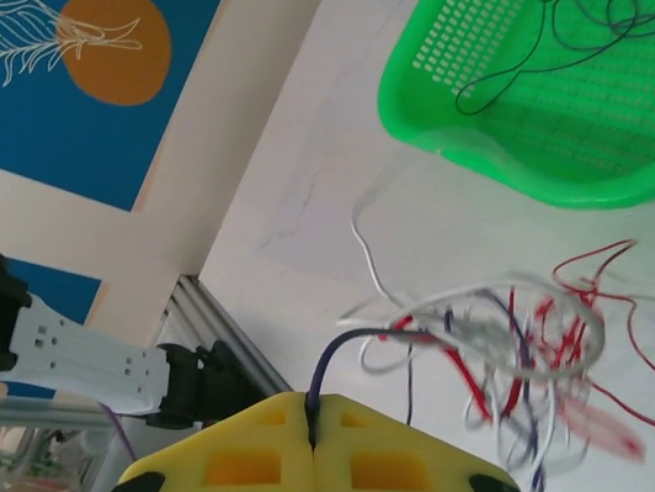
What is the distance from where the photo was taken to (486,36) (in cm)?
44.2

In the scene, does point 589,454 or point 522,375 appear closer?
point 589,454

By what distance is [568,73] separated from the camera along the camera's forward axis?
398 millimetres

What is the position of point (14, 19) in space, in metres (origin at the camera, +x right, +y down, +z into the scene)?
(-0.404, -0.292, 0.601)

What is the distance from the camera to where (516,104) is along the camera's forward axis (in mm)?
428

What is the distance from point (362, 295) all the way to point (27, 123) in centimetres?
52.0

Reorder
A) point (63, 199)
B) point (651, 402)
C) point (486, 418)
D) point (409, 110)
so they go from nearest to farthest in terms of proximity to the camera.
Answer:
point (651, 402) < point (486, 418) < point (409, 110) < point (63, 199)

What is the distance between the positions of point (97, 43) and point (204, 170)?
0.804 ft

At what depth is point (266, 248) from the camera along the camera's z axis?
2.213 ft

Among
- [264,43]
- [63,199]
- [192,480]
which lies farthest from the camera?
[264,43]

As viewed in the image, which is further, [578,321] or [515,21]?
[515,21]

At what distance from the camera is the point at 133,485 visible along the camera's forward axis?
0.198ft

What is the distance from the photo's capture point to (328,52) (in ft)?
2.302

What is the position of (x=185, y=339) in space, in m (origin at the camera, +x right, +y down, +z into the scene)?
(-0.229, 0.150, 0.769)

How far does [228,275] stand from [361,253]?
0.919ft

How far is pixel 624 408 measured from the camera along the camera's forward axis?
1.015 feet

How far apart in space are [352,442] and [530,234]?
0.357 m

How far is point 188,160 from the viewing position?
31.06 inches

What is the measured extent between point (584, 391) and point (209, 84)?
0.670m

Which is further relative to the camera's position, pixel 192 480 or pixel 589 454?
pixel 589 454

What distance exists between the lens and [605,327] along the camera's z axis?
331 mm

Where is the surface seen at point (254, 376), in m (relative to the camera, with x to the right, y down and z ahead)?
(-0.091, 0.162, 0.599)

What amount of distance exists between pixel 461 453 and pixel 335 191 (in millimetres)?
532
